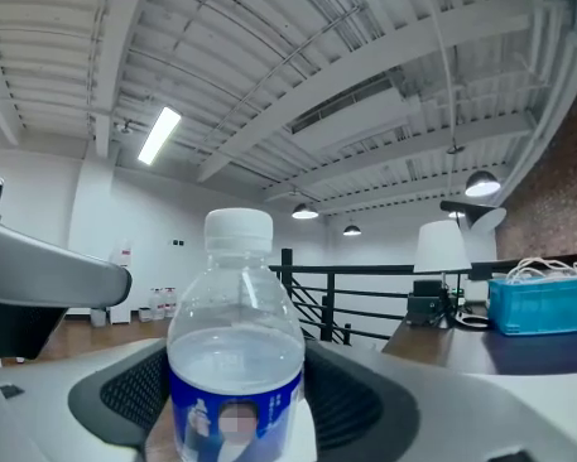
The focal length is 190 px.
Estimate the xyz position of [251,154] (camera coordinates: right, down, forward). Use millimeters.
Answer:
(-579, -1303, 3091)

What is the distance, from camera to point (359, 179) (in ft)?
13.361

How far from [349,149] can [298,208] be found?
131.4cm

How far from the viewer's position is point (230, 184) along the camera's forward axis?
380.0cm

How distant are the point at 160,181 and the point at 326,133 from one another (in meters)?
2.693

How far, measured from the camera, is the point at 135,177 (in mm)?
2431

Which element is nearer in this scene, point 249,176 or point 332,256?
point 249,176

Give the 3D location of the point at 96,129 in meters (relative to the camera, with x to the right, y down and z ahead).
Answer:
(-2.248, -1.353, 1.458)

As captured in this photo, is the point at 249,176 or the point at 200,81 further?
the point at 249,176

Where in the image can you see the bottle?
(235, 391)

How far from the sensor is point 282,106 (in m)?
1.984

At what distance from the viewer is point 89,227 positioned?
70.04 inches

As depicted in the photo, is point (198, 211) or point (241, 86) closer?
point (241, 86)

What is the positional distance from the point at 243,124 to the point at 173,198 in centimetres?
174.0

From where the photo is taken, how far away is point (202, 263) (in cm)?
321.6

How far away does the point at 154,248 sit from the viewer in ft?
8.510

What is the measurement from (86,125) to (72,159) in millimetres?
606

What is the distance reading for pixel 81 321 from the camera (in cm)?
163.1
